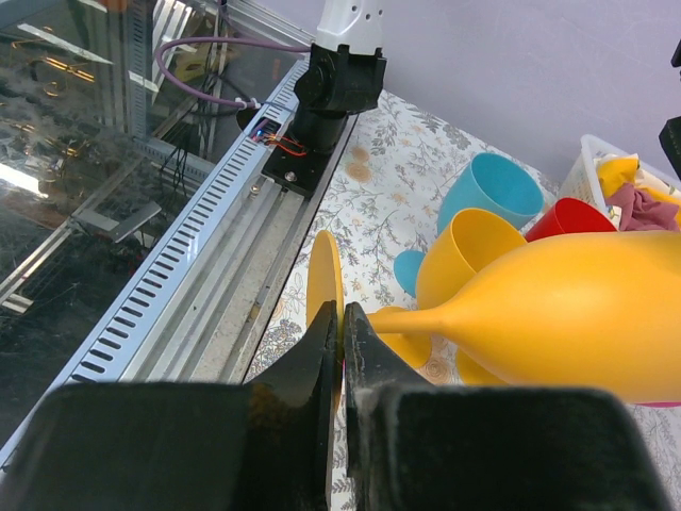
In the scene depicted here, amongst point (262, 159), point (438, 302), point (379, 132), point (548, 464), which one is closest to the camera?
point (548, 464)

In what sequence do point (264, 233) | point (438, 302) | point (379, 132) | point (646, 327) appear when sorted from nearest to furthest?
point (646, 327) < point (438, 302) < point (264, 233) < point (379, 132)

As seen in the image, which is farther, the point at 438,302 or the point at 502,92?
the point at 502,92

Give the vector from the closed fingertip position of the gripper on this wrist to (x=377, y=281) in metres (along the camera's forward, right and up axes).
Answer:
(0.335, 0.039, -0.006)

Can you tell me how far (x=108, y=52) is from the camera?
538 millimetres

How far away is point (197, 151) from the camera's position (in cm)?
49.6

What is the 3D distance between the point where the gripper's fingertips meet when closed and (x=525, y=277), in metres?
0.079

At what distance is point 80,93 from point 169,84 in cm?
10.8

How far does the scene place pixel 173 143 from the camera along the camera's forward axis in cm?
49.0

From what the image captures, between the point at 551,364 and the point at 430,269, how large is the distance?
0.175 metres

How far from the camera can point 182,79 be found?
0.564 meters

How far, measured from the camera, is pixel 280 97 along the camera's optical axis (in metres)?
0.617

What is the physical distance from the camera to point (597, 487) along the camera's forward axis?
0.030 metres

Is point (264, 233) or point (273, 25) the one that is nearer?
point (264, 233)

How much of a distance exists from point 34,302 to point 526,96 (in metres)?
0.795

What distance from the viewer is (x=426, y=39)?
730 mm

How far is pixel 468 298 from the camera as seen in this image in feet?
0.574

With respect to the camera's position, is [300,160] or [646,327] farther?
[300,160]

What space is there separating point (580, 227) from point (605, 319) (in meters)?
0.324

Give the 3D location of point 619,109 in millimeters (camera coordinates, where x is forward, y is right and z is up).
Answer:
(731, 489, 268)

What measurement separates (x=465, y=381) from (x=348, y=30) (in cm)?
39.2

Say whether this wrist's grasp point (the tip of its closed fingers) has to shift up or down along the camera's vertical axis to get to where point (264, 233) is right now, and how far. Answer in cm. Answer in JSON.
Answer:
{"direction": "up", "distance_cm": 4.8}

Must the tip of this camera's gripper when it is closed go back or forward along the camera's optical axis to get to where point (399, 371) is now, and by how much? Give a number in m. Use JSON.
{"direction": "back", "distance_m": 0.062}

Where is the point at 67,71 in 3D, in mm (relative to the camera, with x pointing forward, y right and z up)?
(491, -330, 225)

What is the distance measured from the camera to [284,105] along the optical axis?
608 millimetres

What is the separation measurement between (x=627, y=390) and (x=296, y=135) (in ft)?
1.567

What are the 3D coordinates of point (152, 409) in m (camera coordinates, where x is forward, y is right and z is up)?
(0.033, -0.016, -0.012)
